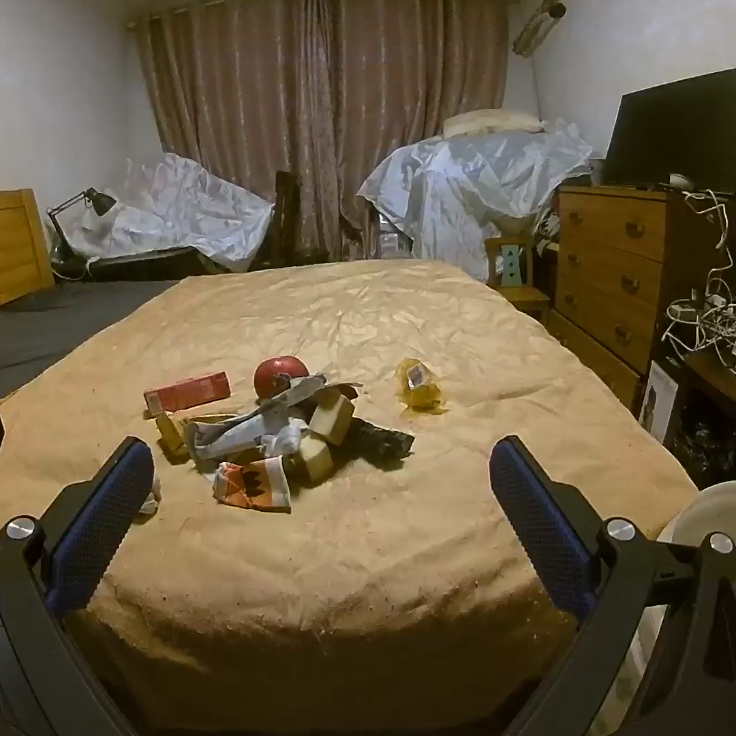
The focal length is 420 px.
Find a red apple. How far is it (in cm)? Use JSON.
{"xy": [273, 377], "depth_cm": 55.5}
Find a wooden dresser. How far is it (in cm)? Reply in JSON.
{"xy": [633, 251], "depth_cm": 106.1}
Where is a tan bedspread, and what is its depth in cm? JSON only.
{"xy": [387, 604], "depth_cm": 27.2}
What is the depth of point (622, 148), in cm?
134.6
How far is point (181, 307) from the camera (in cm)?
120.1
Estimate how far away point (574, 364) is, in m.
0.58
